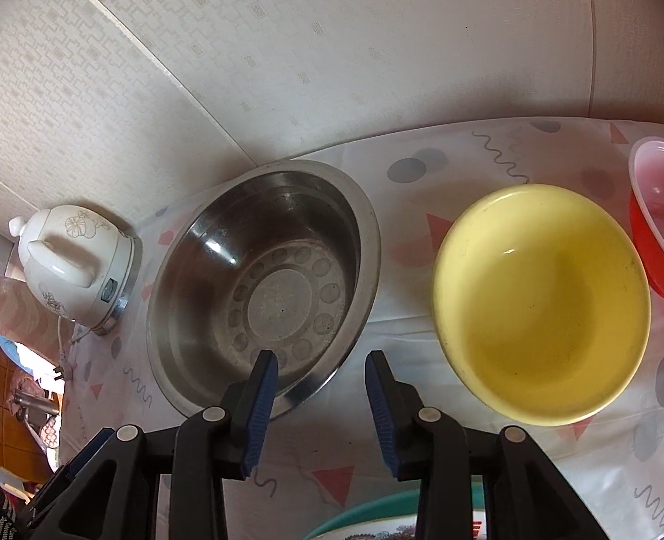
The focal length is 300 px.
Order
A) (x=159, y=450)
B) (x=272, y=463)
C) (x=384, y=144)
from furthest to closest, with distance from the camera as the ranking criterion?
(x=384, y=144) → (x=272, y=463) → (x=159, y=450)

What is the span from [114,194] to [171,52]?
23.6 cm

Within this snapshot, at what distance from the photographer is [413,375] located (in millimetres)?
149

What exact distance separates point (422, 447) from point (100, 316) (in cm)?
39.2

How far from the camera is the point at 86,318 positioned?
0.28m

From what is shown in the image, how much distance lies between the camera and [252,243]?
0.23 metres

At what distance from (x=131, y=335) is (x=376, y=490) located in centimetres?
29.6

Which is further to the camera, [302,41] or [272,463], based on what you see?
[302,41]

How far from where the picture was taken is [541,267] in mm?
137

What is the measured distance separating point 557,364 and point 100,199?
524 mm

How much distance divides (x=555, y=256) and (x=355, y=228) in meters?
0.12

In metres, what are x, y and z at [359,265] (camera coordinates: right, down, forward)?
(0.013, -0.002, 0.138)

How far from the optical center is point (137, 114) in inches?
8.80

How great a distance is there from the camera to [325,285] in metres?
0.20

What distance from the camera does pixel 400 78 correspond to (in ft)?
0.69

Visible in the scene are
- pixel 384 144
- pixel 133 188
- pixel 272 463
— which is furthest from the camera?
pixel 133 188

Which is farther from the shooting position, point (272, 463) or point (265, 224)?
point (265, 224)

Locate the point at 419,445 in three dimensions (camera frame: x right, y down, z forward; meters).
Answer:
(0.025, 0.049, 0.070)

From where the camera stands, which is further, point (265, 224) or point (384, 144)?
point (384, 144)

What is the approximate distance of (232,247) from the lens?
0.23 metres

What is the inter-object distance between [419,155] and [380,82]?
75 mm

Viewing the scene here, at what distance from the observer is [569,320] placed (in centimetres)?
12.2

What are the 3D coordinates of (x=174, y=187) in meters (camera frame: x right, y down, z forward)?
(-0.199, -0.106, 0.326)
